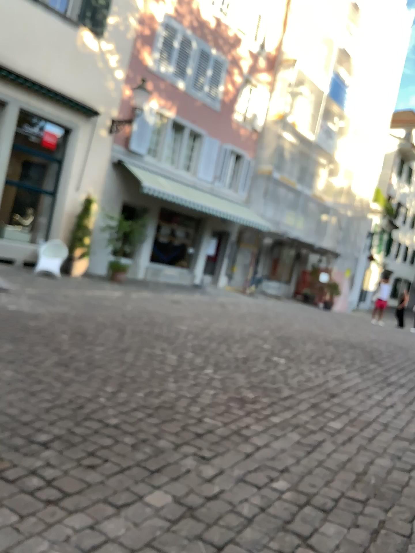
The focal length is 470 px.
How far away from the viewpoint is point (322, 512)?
93.6 inches

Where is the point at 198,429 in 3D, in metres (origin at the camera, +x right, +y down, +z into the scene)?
(-0.05, 1.11, 3.26)

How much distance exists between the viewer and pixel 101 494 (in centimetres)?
224

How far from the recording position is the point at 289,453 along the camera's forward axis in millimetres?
3059

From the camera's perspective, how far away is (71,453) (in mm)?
2607

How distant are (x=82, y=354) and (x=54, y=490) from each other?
2698 mm

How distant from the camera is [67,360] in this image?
4520 mm

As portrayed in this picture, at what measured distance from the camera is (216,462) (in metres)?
2.76

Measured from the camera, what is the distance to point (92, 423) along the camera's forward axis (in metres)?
3.07

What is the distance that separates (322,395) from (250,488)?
2.36 m

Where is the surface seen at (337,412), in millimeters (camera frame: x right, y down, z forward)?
(1151, 1255, 4148)

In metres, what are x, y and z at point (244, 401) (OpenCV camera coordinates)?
(0.32, 1.14, 4.07)

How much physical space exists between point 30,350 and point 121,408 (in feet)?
5.65

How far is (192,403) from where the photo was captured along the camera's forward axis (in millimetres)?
3816

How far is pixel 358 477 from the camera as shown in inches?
112

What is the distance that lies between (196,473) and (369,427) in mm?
1876
